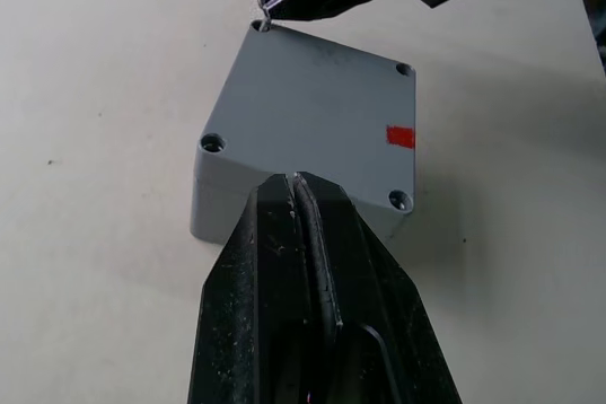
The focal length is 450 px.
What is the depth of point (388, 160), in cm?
15.2
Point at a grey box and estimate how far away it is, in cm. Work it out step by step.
Location: (321, 107)
Opposite edges: (203, 132), (414, 142)
Apparent span = √((414 − 203)² + (142 − 132)²) = 211 px
Actual span ≈ 7.5 cm
Depth = focal length × actual span ÷ apparent span = 450 × 7.5 ÷ 211 = 16.0 cm
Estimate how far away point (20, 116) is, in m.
0.207
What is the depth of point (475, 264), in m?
0.197
